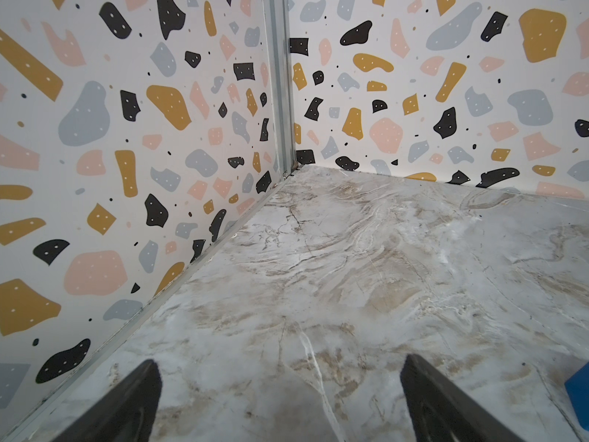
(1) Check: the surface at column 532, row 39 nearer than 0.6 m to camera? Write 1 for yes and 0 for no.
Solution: 1
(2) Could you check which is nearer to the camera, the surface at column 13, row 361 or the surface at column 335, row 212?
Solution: the surface at column 13, row 361
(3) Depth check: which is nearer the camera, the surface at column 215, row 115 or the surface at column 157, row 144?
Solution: the surface at column 157, row 144
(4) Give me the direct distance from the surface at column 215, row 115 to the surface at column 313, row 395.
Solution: approx. 0.364 m
